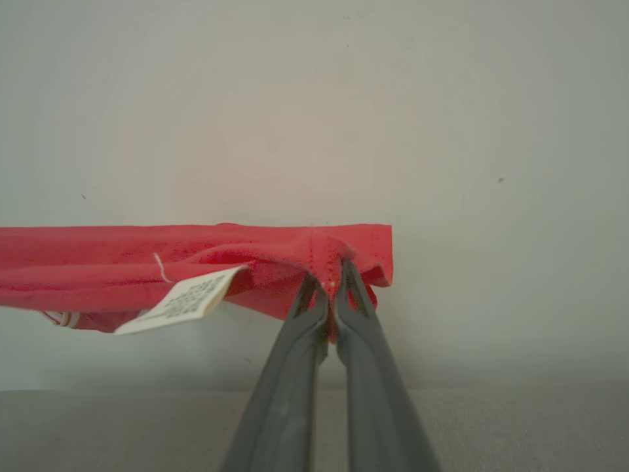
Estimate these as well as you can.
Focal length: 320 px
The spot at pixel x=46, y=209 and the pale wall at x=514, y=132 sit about 0.656 m from each other.
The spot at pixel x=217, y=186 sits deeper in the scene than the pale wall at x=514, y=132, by 0.113 m.
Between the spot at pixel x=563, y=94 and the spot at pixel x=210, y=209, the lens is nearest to the spot at pixel x=563, y=94.
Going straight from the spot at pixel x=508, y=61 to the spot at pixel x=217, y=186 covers 0.366 m.
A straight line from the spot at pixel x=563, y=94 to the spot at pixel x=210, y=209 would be 0.434 m long.
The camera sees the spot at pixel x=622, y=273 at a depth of 0.342 m.
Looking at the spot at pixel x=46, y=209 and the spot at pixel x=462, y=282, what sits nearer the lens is the spot at pixel x=462, y=282.
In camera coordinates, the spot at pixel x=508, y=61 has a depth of 0.304 m.
